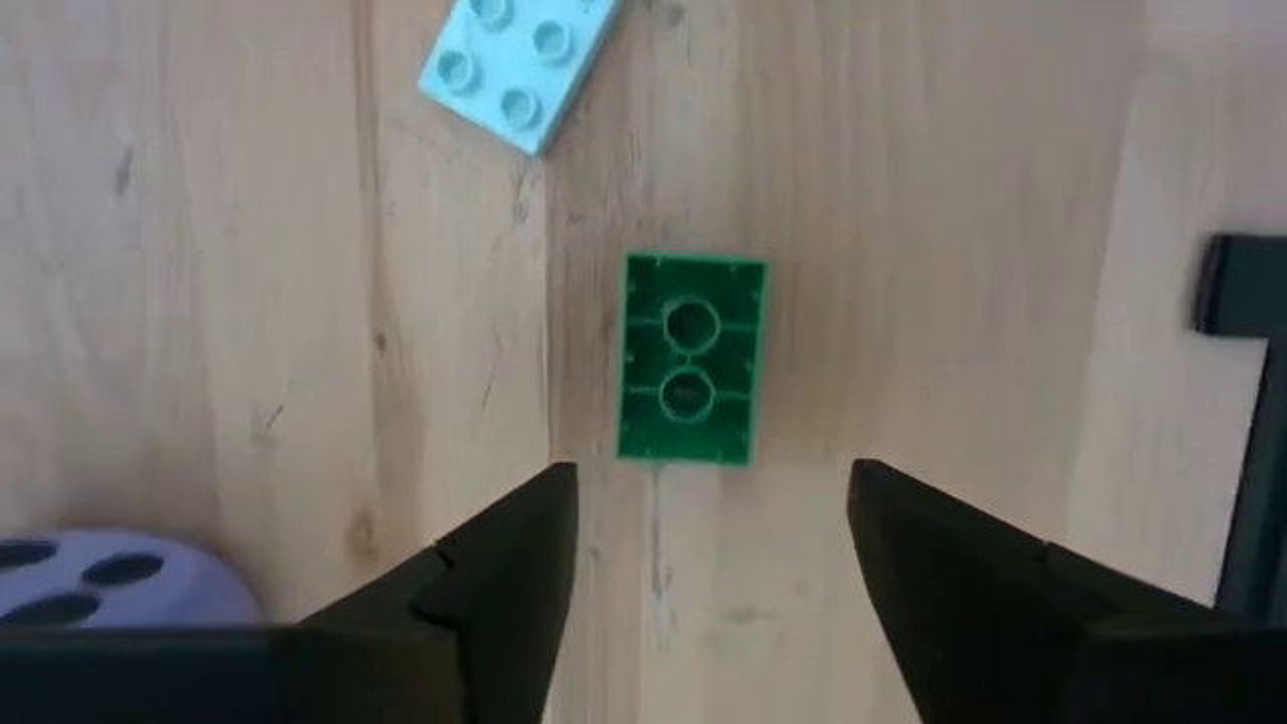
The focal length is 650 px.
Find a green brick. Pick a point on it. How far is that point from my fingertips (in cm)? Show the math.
Where the fingertips would meet: at (709, 482), depth ≈ 11.0 cm
Green brick: at (694, 292), depth ≈ 14.5 cm
Forward = object depth - fingertip depth = 14.5 - 11.0 = 3.5 cm
Right of the fingertips ≈ 0.0 cm
Down from the fingertips ≈ -3.6 cm
Straight-line distance = √(forward² + right² + down²) = √(3.5² + 0.0² + (-3.6)²) = 5.0 cm
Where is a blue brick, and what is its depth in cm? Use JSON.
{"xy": [511, 59], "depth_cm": 14.7}
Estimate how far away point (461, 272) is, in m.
0.17
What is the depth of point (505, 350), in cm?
17.3
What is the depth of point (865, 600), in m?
0.18
